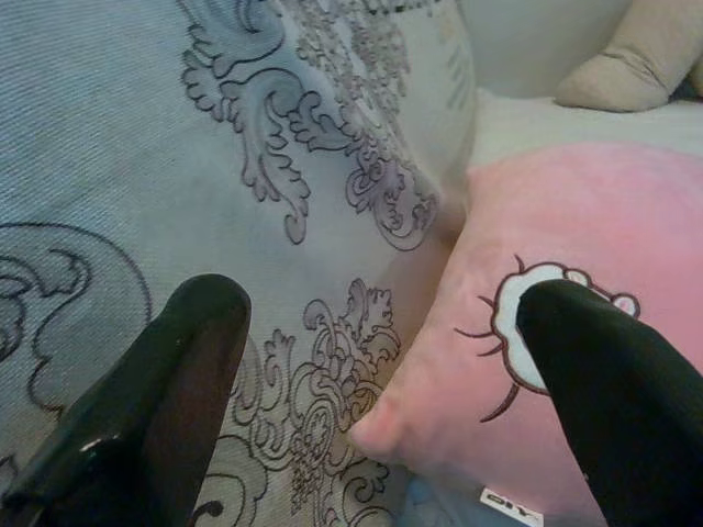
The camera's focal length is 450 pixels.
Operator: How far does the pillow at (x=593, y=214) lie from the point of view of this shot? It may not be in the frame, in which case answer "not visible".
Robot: 0.306 metres
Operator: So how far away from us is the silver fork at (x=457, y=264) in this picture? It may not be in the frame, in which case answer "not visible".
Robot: not visible
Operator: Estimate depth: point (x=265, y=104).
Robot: 0.218 metres
